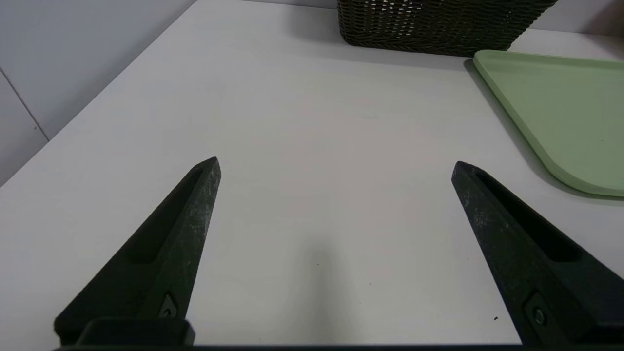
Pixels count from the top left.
### Along the viewing direction, how far away is pixel x=394, y=268? Roughly is fine.
Depth: 196 millimeters.

### Range to pixel x=455, y=263? Roughly is fine.
202 millimeters, roughly.

### Looking at this photo, what's the depth of pixel x=192, y=71? Roughly is fine.
360 millimeters, roughly.

### Checking: how far is pixel x=19, y=68 from my camera right now? Roughly is fine.
Pixel x=19, y=68 sits about 239 millimeters away.

### How far back from the lens is pixel x=599, y=259? Roughly is fine.
Somewhere near 211 millimeters.

### Would pixel x=293, y=248 be more than 400 millimeters from the camera in this shot?
Nope.

### Tell me how far into the scene pixel x=463, y=337 sits, measured from the camera. Roughly is fine.
169 millimeters or so.

